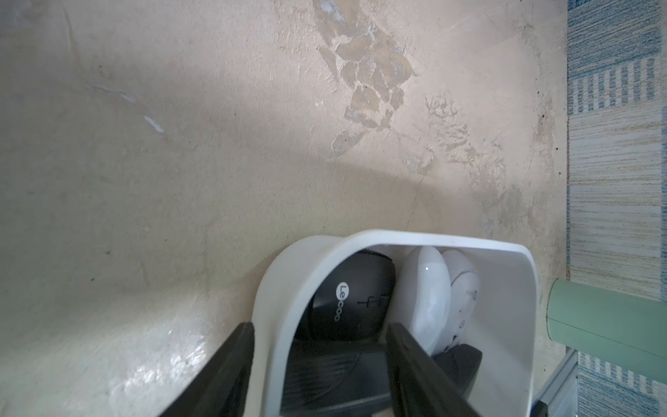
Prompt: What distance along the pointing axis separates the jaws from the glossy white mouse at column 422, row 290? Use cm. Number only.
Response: 5.3

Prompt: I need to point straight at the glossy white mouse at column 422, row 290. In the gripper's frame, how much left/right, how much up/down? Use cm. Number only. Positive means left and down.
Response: [-6.7, 3.3]

